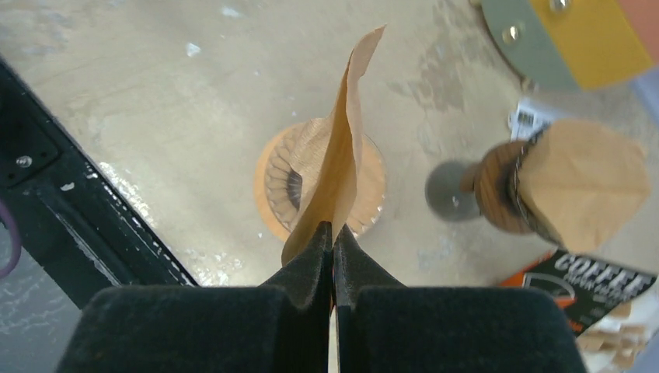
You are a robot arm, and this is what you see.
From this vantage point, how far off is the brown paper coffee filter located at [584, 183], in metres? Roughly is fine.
I'd say 0.28 m.

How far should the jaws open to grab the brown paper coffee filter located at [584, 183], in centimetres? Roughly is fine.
Roughly 9 cm.

